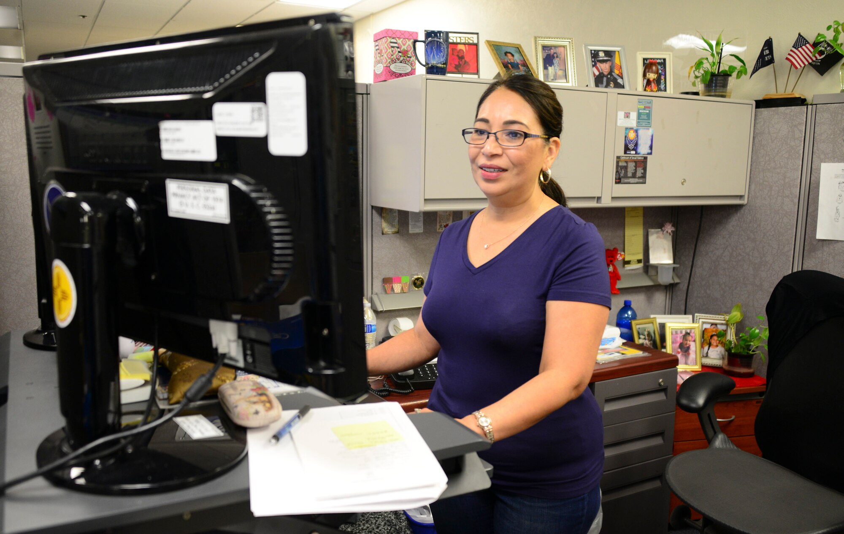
> How long is it, the yellow sticky note seen at x=366, y=434? Give it in centimeters. Leave out the unit.
8.0
> So how long's the monitor stand seen at x=150, y=458? Give it in centimeters. Leave out the unit.
22.4
